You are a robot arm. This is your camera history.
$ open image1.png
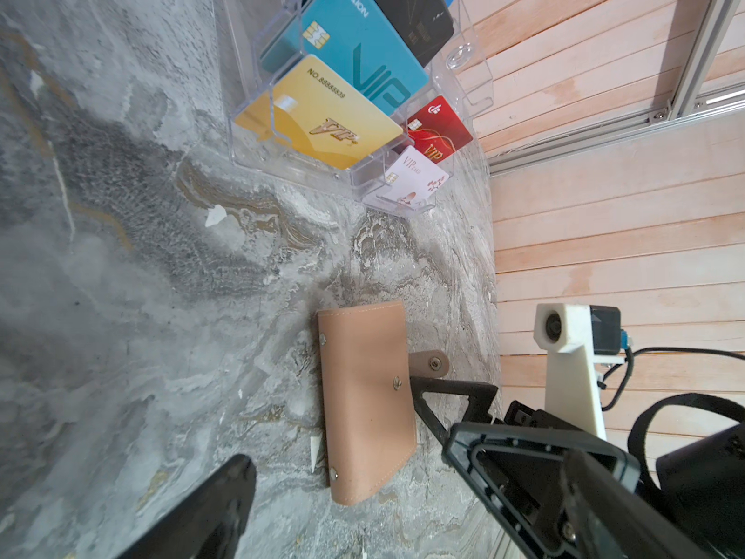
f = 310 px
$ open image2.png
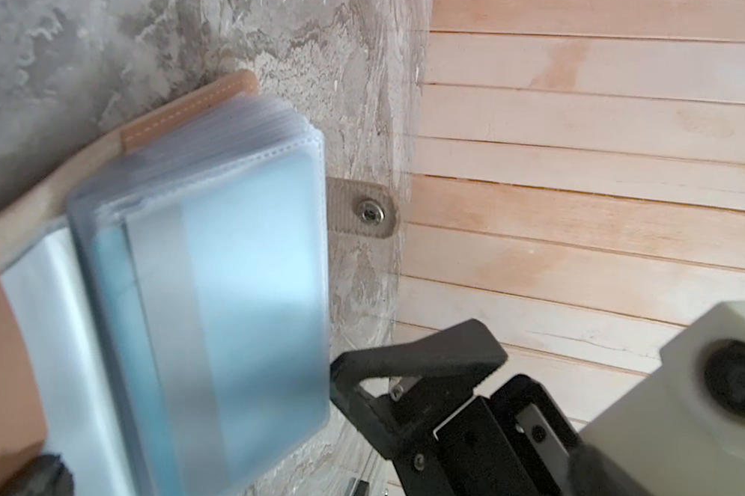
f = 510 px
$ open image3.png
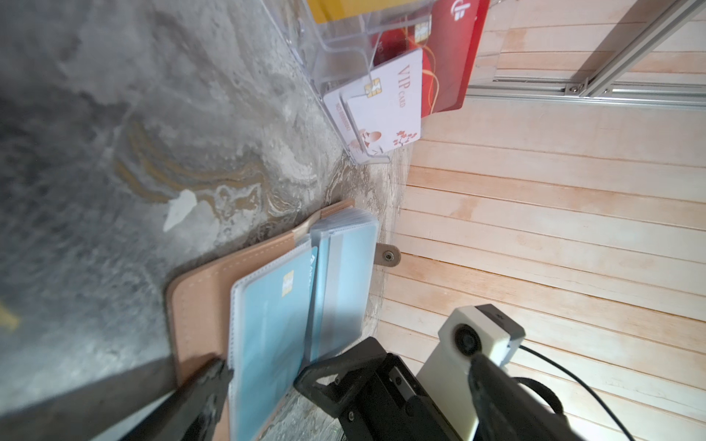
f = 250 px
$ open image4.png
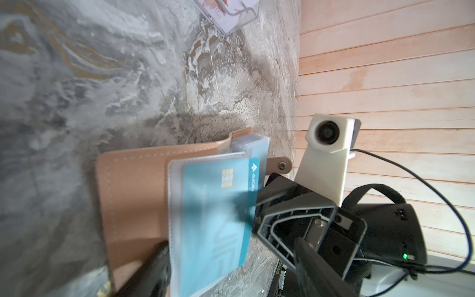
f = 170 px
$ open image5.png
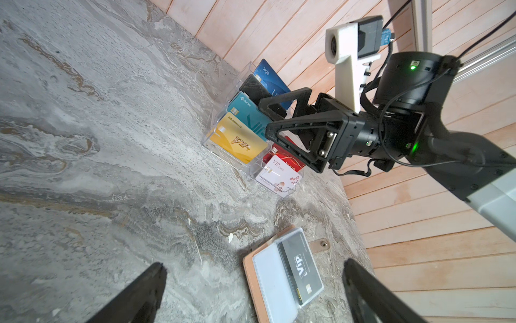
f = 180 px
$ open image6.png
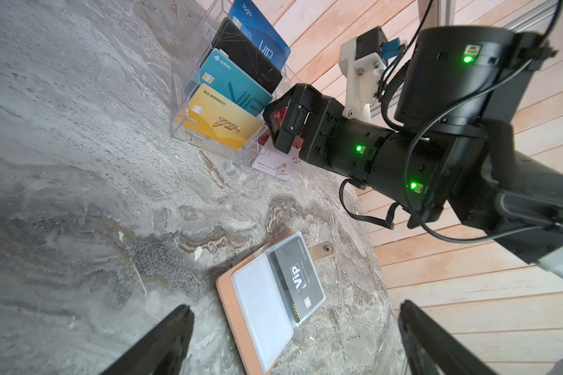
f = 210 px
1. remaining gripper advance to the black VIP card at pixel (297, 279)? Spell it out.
Five inches.
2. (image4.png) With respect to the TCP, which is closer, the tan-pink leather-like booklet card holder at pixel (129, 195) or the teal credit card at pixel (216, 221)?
The teal credit card.
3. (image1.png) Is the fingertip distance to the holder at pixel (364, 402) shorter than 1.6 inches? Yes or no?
No.
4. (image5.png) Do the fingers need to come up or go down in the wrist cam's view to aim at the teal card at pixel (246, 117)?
Up.
